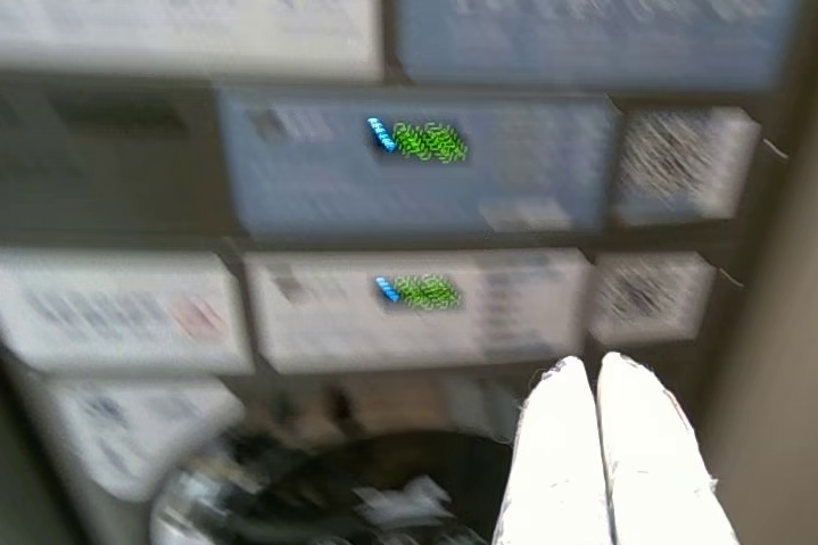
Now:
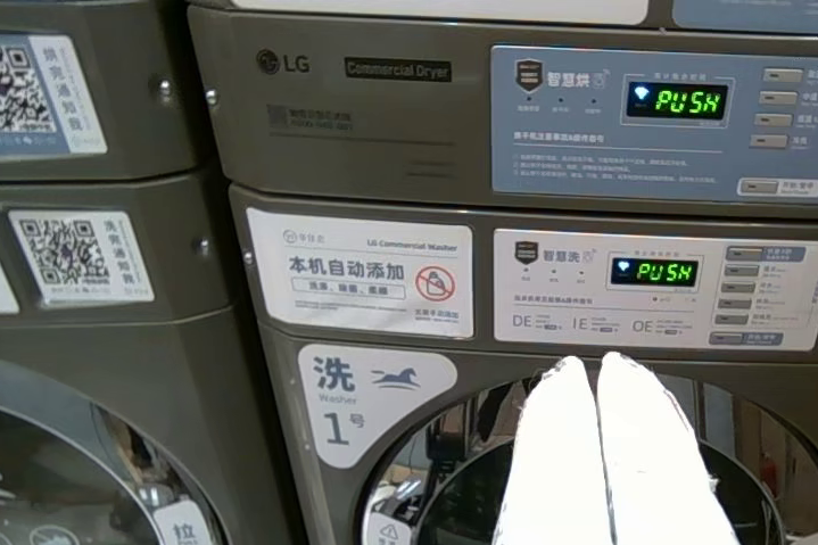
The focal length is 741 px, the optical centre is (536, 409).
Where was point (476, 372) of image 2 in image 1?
[255, 393]
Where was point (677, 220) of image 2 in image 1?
[434, 248]
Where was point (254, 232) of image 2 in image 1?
out of view
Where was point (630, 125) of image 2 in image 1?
[373, 165]
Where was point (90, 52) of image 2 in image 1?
out of view
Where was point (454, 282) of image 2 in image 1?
[218, 316]
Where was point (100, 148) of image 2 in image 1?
out of view
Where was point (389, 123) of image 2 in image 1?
[120, 168]
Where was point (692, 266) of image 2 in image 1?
[454, 288]
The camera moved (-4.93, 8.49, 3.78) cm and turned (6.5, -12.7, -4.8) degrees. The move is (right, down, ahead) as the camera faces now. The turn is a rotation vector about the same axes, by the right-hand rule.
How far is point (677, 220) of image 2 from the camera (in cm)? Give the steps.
In image 1: (434, 248)
Lens distortion: small
With the camera's turn undone = (434, 248) rotated by (-6.5, 12.7, 4.8) degrees = (609, 334)
Shift in y = 334 - 220 = 114 px
Pixels from centre = 334 - 409 = -75 px
Depth = (focal length * move down - pixels from centre * move ahead) / shift = (741 * 8.49 - (-75) * 3.78) / 114 = (6291.09 - (-283.5)) / 114 = 6574.59 / 114 = 57.7 cm
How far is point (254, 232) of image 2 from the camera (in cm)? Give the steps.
In image 1: out of view, so can't triangulate
Estimated depth: about 61.5 cm
